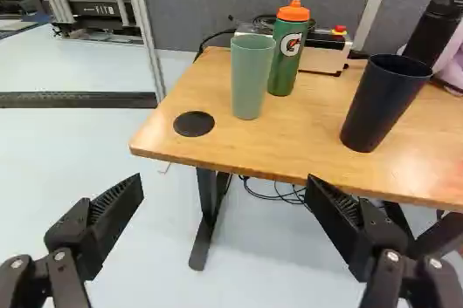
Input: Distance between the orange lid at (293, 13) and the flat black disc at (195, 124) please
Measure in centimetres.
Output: 31.7 centimetres
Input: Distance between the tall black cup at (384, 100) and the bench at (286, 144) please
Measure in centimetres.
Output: 17.6 centimetres
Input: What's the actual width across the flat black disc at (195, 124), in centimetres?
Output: 9.3 centimetres
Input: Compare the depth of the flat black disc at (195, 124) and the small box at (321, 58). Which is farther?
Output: The small box
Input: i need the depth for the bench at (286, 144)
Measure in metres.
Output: 0.422 metres
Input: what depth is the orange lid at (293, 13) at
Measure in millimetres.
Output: 436 millimetres
